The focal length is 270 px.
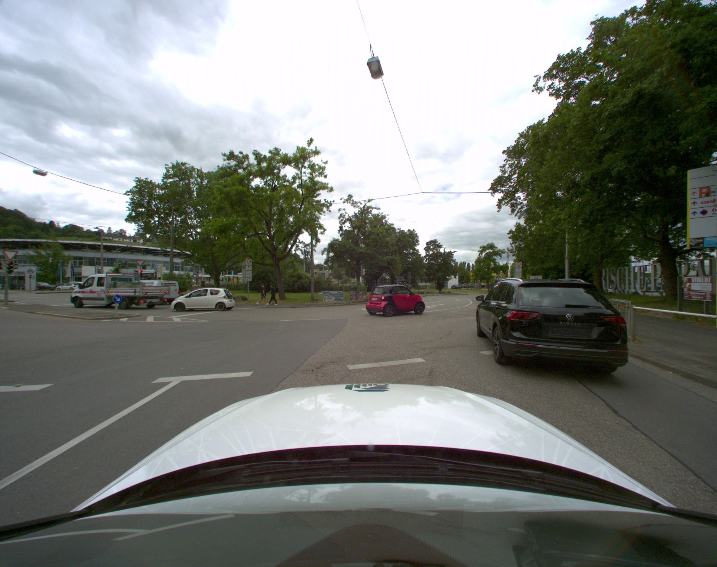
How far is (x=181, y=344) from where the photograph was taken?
7.01 metres

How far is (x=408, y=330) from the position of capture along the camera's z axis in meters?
8.51

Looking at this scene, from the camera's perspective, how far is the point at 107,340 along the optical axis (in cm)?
754

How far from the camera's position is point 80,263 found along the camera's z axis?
7610 centimetres

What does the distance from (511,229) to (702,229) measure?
86.5 ft

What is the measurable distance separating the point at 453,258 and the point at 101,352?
2399 inches

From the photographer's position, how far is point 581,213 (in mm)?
15102

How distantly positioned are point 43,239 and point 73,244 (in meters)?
5.73

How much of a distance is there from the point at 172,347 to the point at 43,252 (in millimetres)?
106095

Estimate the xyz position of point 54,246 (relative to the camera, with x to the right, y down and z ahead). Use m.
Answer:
(-77.98, -8.81, 67.75)

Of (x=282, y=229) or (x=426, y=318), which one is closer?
(x=426, y=318)

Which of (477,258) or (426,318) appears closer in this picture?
(426,318)

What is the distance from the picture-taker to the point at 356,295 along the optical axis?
24.6 metres

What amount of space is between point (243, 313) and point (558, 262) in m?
35.0

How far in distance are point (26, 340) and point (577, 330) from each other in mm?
13760

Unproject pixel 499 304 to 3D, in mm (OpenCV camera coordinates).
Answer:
(2645, 427, 5196)

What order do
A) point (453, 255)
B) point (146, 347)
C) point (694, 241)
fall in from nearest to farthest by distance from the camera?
point (146, 347), point (694, 241), point (453, 255)

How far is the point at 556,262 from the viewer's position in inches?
1266

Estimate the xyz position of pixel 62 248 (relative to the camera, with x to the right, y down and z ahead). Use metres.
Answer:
(-78.27, -8.62, 69.76)

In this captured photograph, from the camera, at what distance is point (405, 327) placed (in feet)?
30.3

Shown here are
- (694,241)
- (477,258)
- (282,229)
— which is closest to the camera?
(694,241)

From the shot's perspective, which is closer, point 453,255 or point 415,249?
point 415,249

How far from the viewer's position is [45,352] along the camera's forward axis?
6412 millimetres
